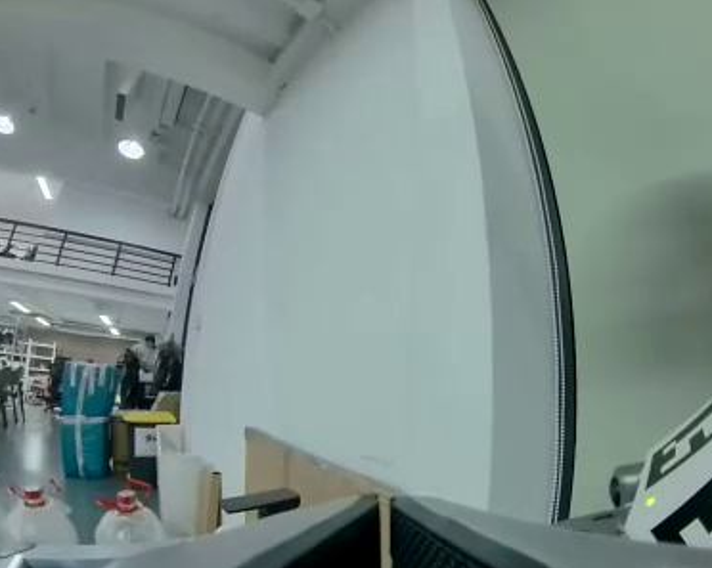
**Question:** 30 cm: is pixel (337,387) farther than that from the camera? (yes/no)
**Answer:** yes

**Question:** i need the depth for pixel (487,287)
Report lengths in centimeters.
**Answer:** around 26.0 cm

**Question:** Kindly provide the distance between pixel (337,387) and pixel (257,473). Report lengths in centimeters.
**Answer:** around 37.8 cm

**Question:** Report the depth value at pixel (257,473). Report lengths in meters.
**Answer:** around 0.577 m

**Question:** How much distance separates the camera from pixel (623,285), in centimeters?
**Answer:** around 32.4 cm

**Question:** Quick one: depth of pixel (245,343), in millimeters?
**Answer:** around 905 mm

